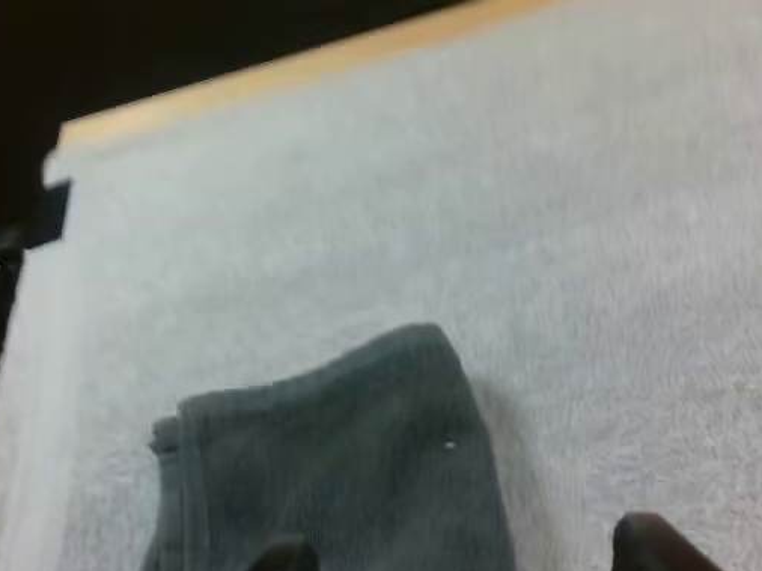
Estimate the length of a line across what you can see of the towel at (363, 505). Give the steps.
Actual size ≈ 16.0 cm
Endpoints: (147, 555), (494, 476)
Size in the image = √((494 - 147)² + (555 - 476)²) = 356 px
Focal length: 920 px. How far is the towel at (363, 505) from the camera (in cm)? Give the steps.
Depth = focal length · actual size / size in the image = 920 · 16.0 / 356 = 41.3 cm
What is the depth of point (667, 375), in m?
0.391
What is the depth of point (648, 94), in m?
0.544
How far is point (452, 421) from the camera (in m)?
0.395
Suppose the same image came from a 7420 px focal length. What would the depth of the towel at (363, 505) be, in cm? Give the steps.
Depth = focal length · actual size / size in the image = 7420 · 16.0 / 356 = 333.5 cm
